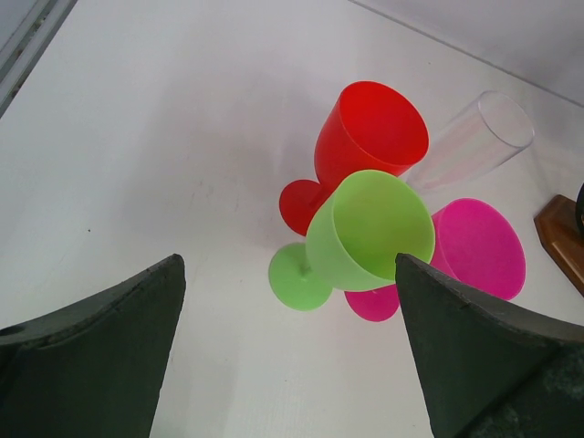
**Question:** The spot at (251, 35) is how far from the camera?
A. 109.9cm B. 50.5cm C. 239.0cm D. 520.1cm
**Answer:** B

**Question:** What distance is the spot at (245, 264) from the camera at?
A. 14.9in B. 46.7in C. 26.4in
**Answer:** A

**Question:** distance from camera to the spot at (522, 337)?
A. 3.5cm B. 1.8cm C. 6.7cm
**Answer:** C

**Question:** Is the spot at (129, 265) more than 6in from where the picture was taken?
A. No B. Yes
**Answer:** B

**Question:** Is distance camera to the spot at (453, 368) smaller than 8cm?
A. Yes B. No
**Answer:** B

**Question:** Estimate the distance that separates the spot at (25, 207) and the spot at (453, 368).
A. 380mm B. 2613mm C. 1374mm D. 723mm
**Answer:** A

